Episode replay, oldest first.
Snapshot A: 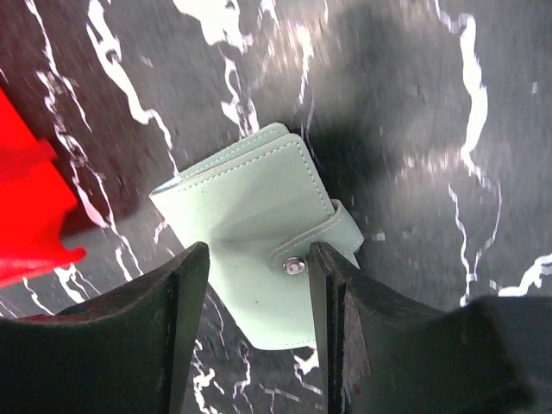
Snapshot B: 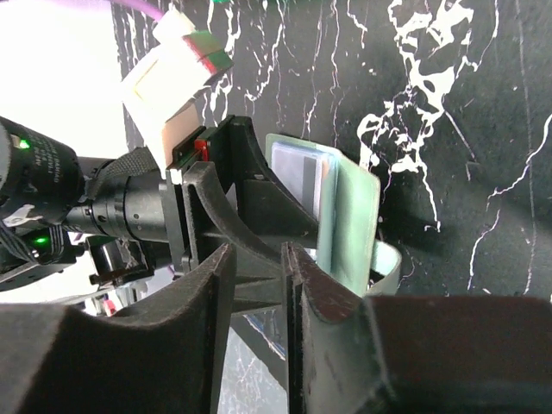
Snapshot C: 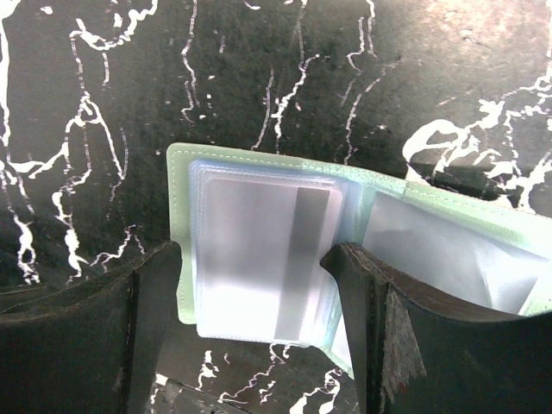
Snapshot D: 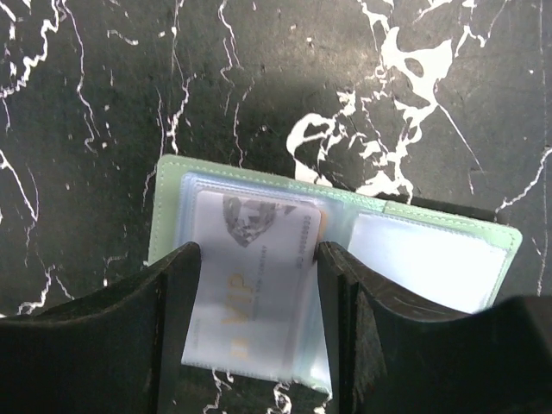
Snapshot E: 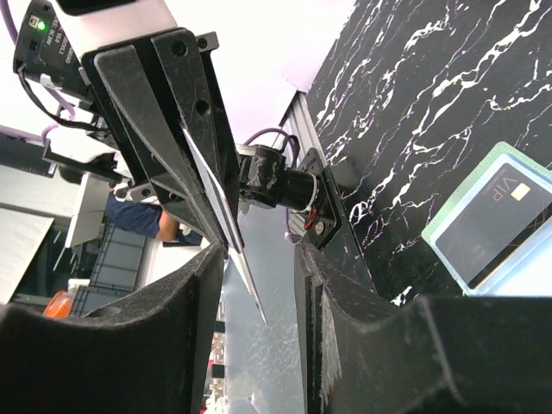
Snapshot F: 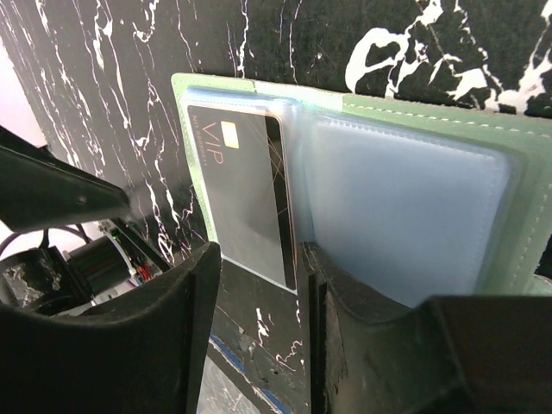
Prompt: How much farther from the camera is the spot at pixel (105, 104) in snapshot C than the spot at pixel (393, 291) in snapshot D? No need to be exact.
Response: 0.06 m

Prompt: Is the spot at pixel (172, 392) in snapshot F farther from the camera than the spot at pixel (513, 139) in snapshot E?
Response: no

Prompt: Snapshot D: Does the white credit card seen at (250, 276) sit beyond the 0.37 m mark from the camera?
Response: no

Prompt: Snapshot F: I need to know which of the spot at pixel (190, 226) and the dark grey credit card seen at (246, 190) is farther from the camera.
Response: the spot at pixel (190, 226)

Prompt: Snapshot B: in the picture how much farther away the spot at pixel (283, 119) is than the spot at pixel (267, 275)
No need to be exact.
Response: 0.09 m

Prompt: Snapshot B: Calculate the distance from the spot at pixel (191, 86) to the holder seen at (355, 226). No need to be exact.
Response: 0.14 m

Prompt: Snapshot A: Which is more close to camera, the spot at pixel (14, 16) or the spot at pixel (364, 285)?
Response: the spot at pixel (364, 285)

